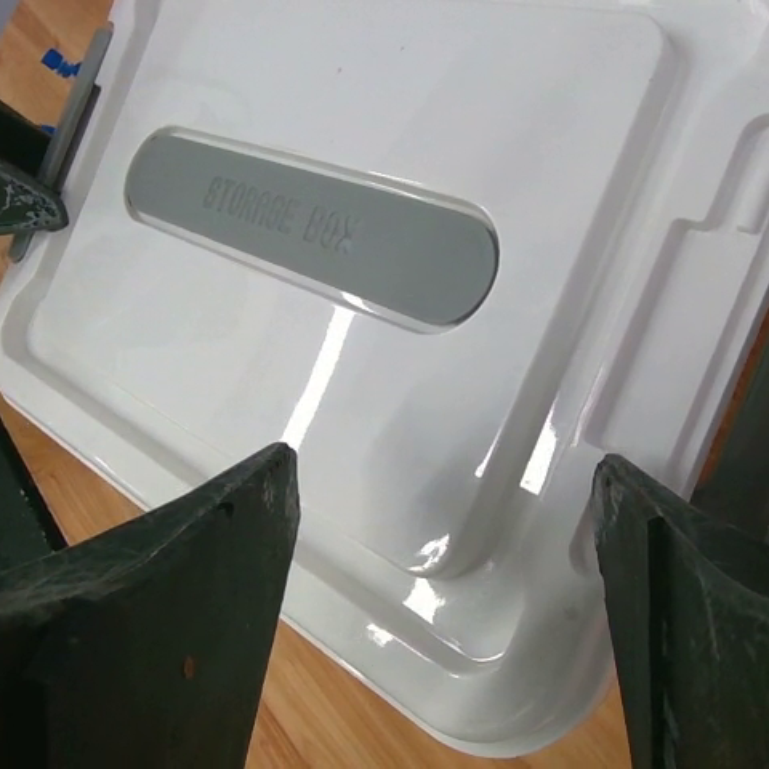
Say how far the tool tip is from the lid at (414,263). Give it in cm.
Around 6.1 cm.
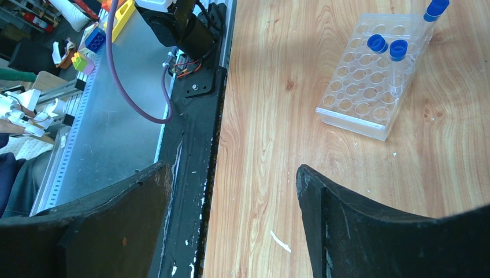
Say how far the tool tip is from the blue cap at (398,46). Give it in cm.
Around 18.0 cm.
